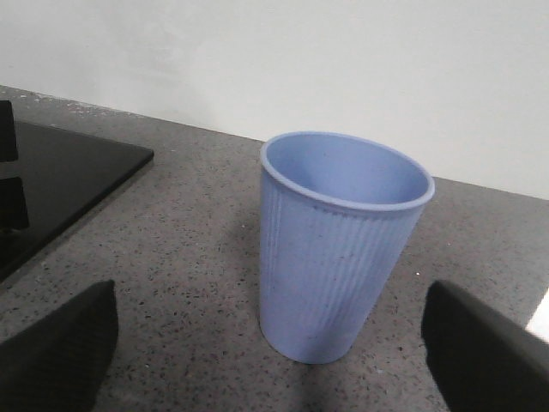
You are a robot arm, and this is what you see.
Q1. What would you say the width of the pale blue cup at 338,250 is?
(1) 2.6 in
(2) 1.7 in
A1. (1) 2.6 in

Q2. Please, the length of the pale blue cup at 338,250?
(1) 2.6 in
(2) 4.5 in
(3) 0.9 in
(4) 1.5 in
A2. (2) 4.5 in

